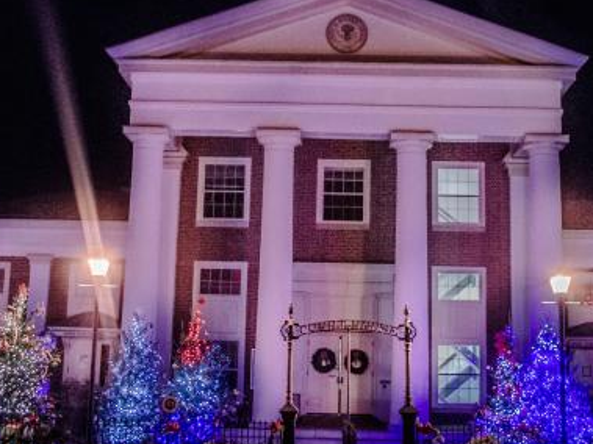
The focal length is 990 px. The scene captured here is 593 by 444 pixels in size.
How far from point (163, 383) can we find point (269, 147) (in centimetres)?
773

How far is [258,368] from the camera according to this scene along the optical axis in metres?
27.8

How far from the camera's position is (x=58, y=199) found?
119ft

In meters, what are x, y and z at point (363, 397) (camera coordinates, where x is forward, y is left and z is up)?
(30.75, -2.06, -5.38)

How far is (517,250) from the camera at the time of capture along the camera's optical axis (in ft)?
100

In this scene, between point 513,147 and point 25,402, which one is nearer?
point 25,402

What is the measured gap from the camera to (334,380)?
3088 centimetres

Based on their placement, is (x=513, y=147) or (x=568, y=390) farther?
(x=513, y=147)

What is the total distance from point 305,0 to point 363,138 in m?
4.43

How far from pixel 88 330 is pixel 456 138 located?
43.0 feet

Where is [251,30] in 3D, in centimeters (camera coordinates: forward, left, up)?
(2919, 134, 568)

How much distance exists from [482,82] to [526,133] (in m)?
1.99

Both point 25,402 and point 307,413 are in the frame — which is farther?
point 307,413

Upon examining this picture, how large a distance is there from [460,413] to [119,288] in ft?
39.0

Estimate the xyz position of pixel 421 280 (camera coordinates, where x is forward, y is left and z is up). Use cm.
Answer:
(2809, -352, -164)

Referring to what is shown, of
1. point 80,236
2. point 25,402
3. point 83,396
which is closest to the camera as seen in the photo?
point 25,402

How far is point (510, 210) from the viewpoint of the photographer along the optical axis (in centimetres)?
3078

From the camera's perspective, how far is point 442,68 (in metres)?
28.7

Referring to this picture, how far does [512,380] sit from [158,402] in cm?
829

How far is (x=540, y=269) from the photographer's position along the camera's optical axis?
28050 mm

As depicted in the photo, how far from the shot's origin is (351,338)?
3113 centimetres

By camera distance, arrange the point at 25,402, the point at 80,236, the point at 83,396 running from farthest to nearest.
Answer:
the point at 80,236, the point at 83,396, the point at 25,402

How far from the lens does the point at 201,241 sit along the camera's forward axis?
31.2 meters
